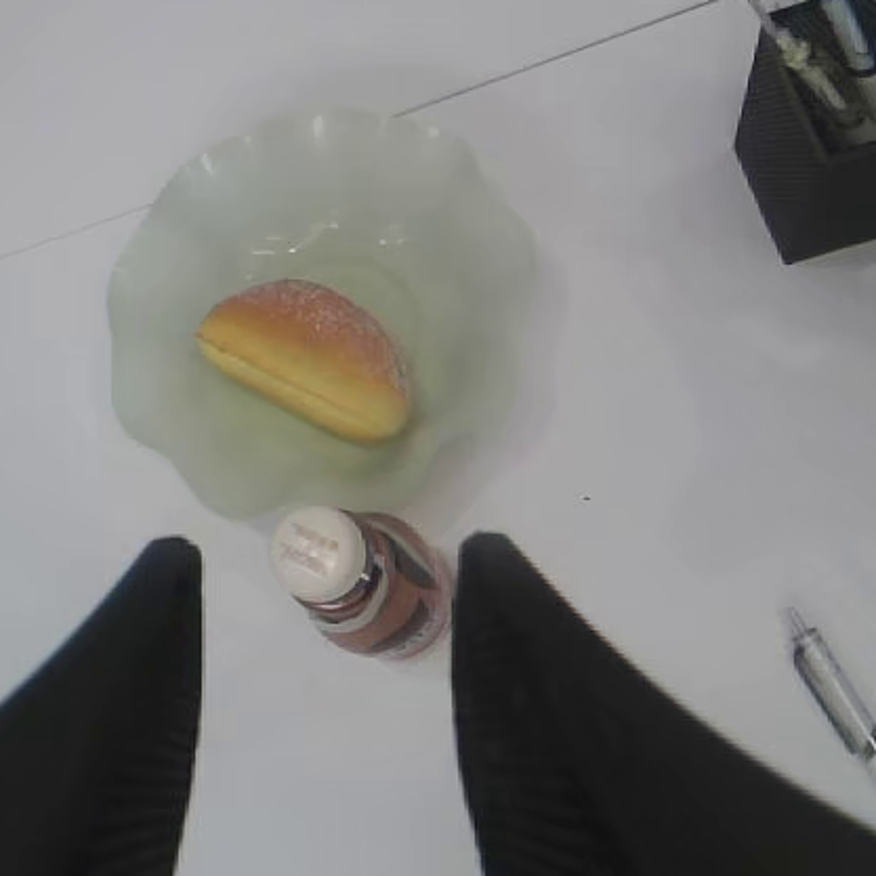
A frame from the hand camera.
Query: If the robot was trying to centre the dark pen holder seen at <830, 198>, did its aim overshoot to the left?
Result: yes
Query: To push the dark pen holder seen at <830, 198> off the farther of the photo's left and right edges, which side of it do I poke, left or right?
Result: right
